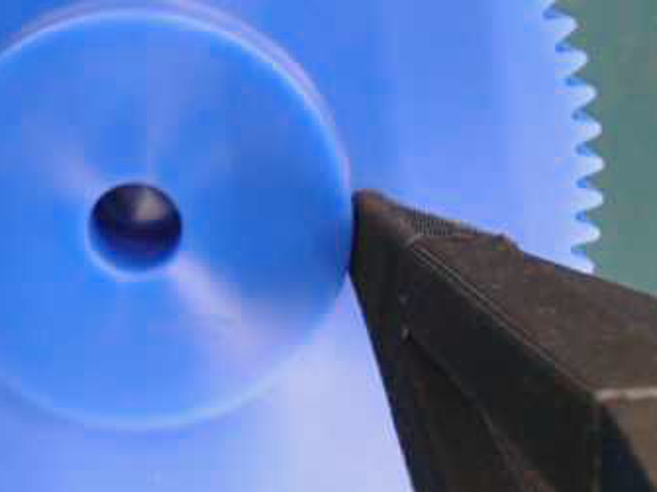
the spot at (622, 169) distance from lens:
27 cm
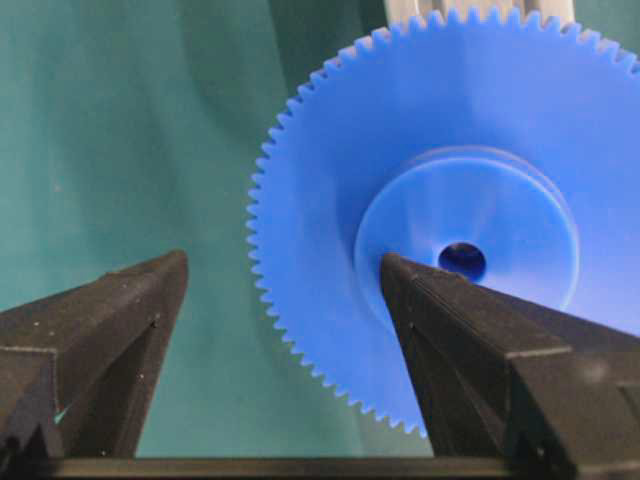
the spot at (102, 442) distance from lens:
12 cm
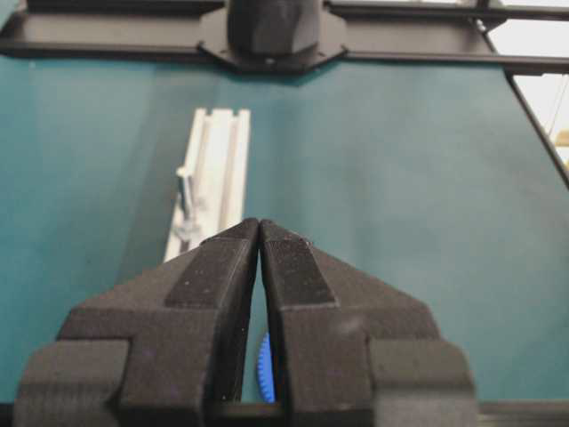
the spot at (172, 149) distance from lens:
49 cm
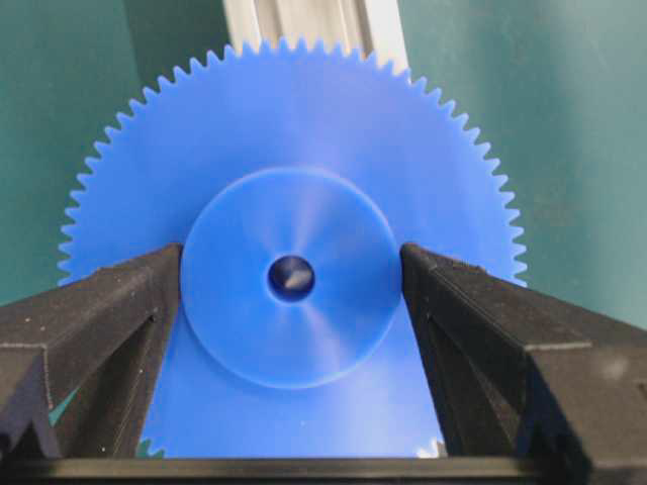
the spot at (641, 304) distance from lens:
26 cm
